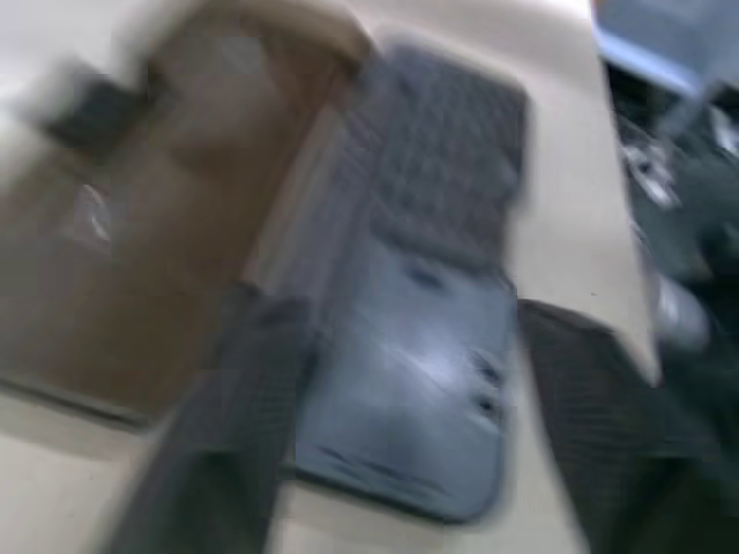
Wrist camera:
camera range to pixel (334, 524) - 120mm
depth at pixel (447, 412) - 138mm
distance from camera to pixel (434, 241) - 170mm
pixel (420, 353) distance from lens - 145mm
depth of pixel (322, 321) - 142mm
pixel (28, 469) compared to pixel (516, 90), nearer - pixel (28, 469)
